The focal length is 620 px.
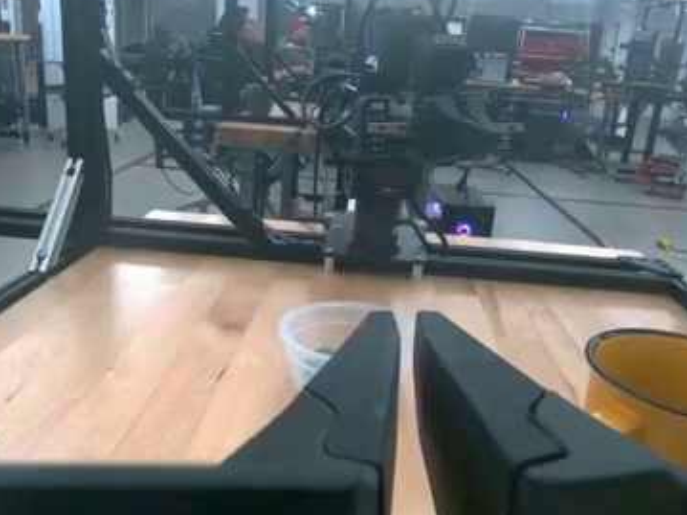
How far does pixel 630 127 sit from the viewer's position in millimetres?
4961

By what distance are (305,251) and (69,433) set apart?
408 mm

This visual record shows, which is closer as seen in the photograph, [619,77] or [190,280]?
[190,280]

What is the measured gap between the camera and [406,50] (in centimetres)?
62.3

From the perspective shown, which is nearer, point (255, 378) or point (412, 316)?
point (255, 378)

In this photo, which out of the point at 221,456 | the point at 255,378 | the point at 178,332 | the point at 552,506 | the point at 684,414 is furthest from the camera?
the point at 178,332

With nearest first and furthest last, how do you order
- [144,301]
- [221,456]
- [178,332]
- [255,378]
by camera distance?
[221,456], [255,378], [178,332], [144,301]

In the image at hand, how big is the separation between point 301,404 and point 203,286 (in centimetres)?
62.6

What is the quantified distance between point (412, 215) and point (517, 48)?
4440 millimetres

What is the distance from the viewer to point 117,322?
22.66 inches

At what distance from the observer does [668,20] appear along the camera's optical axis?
4.762m

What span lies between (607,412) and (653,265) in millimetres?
539

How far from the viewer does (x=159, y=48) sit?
7.949 ft

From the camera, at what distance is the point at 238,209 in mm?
780

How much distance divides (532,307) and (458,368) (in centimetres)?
63.9

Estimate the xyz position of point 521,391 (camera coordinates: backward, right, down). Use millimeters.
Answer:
(-75, 21, 16)

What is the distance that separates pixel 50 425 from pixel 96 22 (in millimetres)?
491

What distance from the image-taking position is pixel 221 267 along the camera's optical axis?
74.0 centimetres

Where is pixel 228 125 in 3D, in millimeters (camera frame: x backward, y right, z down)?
(-2098, -388, -446)

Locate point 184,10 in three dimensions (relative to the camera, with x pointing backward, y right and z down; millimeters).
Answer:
(-4396, -1130, -1754)

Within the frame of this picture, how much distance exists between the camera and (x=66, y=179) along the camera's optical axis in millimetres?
748

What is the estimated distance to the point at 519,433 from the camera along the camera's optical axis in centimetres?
6.5
